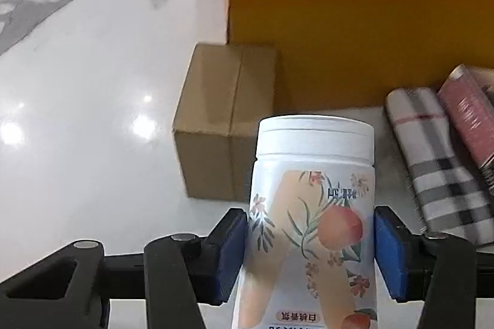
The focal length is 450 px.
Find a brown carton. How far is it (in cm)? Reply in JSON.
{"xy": [221, 124], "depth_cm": 18.8}
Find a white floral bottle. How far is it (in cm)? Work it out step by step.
Position in the image: (312, 215)
Endpoints: (249, 228), (372, 228)
Size in pixels = 372 - 249 = 123 px
Actual size ≈ 3.8 cm
Depth = focal length × actual size / size in pixels = 450 × 3.8 / 123 = 13.9 cm
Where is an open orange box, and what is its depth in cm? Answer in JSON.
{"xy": [429, 11], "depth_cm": 22.6}
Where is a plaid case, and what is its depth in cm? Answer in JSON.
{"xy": [448, 178], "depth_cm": 22.4}
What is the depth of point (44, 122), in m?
0.248
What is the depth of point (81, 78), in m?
0.274
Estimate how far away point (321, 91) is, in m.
0.259
